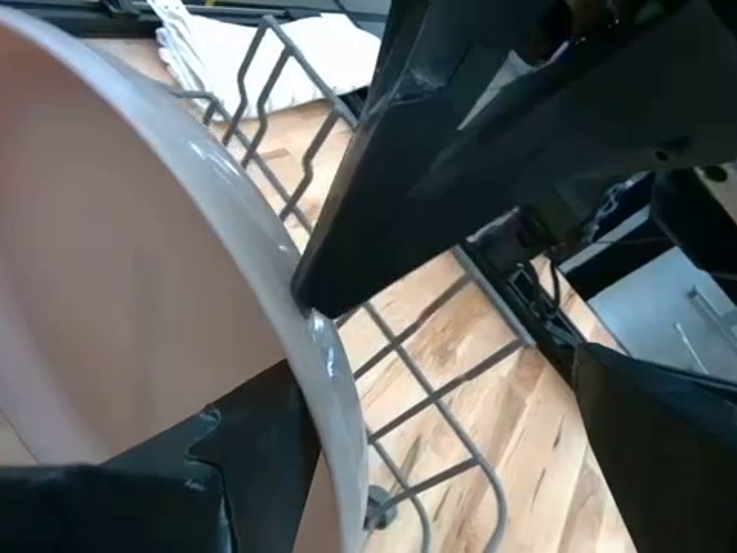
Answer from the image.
How much further away from here is point (456,395) than point (105,143)?
A) 62.5 centimeters
B) 32.1 centimeters
Answer:
B
Depth to point (416,427), please.
A) 40.3 centimeters
B) 56.4 centimeters
Answer:
A
At what distance from the camera does point (323,278) appear?
A) 12.6 centimeters
B) 8.9 centimeters
Answer:
B
Point (481,444): how much farther than point (378,527)?
A) 10.1 centimeters
B) 6.5 centimeters
Answer:
A
Work out how far point (378,527) is from point (105,143).
A) 42.3 centimeters
B) 60.1 centimeters
C) 20.9 centimeters
D) 29.8 centimeters
Answer:
D
How far does point (57,377) lie from the point of view of this shot?
A) 4.5 centimeters
B) 9.2 centimeters
C) 18.9 centimeters
Answer:
C
